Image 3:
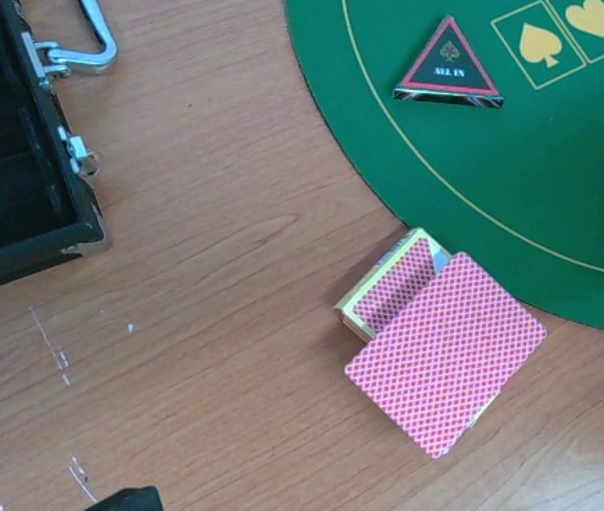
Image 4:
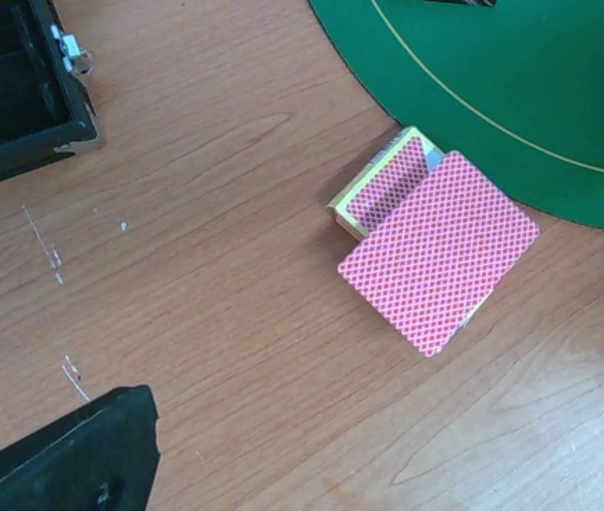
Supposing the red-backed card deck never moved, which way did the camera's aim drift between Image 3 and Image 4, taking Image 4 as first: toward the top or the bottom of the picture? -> the top
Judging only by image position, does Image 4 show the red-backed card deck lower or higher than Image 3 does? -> higher
